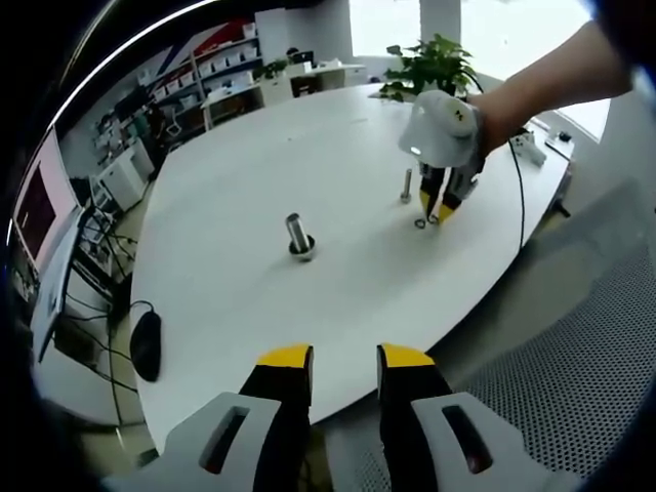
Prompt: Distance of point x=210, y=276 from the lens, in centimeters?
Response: 28.7cm

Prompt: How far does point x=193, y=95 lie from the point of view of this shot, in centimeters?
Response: 298.1cm

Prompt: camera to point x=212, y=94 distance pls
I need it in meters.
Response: 2.037m

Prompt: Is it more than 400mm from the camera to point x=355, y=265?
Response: nope

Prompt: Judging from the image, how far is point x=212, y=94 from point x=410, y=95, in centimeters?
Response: 290.2cm

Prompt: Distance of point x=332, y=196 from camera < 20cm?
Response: nope

